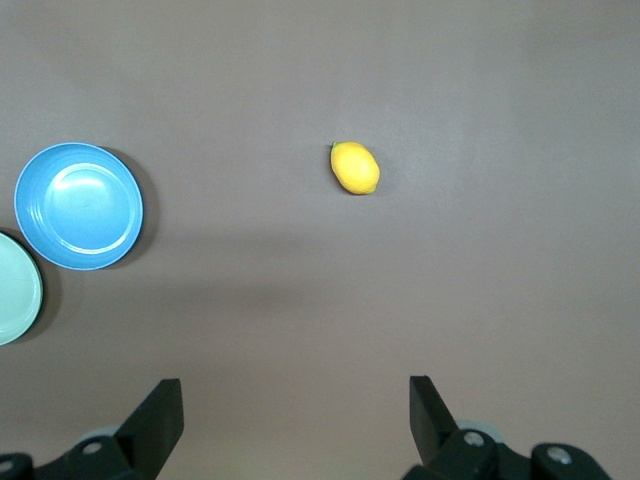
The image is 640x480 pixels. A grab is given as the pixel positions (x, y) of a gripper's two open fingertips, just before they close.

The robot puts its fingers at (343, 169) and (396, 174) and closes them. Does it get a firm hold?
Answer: No

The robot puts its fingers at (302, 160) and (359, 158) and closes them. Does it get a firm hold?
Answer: No

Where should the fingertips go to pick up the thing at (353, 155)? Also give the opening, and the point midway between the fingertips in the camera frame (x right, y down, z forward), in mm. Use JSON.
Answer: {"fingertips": [[351, 138], [358, 198]], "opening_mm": 90, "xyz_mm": [48, -109, 578]}

